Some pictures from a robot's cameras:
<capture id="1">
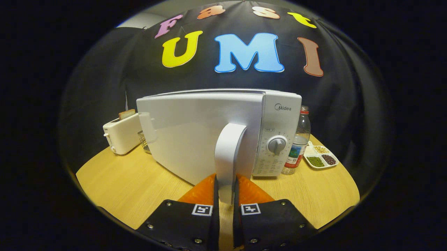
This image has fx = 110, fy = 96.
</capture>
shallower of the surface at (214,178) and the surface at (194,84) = the surface at (214,178)
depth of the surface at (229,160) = 3.8 in
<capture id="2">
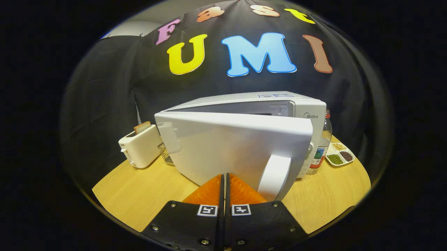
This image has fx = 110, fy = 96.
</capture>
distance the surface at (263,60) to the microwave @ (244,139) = 20.8 in
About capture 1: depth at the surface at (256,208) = 2.4 in
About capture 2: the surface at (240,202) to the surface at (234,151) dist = 2.7 in
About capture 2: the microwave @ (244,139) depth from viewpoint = 4.6 in
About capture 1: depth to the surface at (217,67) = 20.0 in
